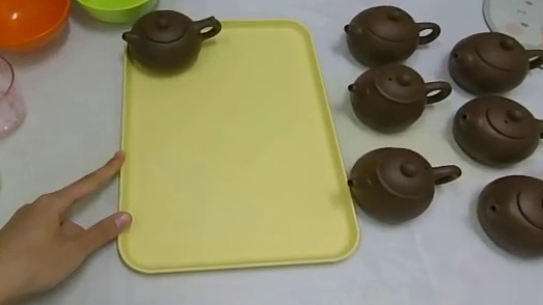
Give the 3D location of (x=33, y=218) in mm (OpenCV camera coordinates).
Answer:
(-188, 58, 379)

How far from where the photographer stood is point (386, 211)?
0.481 m

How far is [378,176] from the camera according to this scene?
45.0 centimetres

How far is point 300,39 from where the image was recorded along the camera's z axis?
1.877 ft

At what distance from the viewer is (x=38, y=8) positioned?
500 millimetres

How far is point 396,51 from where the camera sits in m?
0.544

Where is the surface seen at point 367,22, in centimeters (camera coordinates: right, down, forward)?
(10.6, -15.9, 53.1)

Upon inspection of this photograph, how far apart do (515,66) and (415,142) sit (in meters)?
0.144

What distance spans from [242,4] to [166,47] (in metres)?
0.149

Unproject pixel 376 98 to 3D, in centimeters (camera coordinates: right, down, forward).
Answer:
(10.4, -6.0, 49.5)

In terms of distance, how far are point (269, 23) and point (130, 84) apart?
19.1 cm

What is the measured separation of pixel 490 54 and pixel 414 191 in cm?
20.4

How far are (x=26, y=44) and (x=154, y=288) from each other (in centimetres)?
32.0

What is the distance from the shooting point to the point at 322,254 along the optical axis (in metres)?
0.469

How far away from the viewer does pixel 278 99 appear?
0.527 metres

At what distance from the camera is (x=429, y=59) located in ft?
1.948

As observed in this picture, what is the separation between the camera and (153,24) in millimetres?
483
